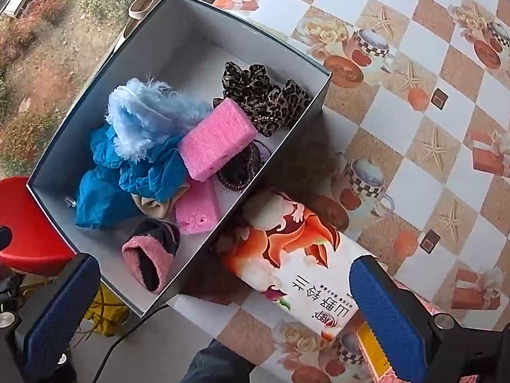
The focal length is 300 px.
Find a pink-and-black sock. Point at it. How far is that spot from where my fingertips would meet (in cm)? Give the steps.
Where the fingertips would meet: at (225, 252), depth ~ 12.9 cm
Pink-and-black sock: at (151, 259), depth ~ 29.2 cm
Ahead = object depth - fingertip depth = 29.2 - 12.9 = 16.3 cm
Right of the fingertips ~ -7.4 cm
Down from the fingertips ~ 5.5 cm
Distance = sqrt(ahead**2 + right**2 + down**2) = sqrt(16.3**2 + (-7.4)**2 + 5.5**2) = 18.7 cm
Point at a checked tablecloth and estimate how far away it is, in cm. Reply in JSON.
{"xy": [439, 31], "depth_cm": 30.5}
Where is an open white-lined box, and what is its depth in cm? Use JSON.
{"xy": [310, 108], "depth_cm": 25.2}
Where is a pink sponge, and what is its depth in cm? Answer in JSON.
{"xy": [216, 140], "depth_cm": 26.2}
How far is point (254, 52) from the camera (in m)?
0.319
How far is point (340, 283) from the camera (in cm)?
24.4
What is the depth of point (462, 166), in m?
0.282
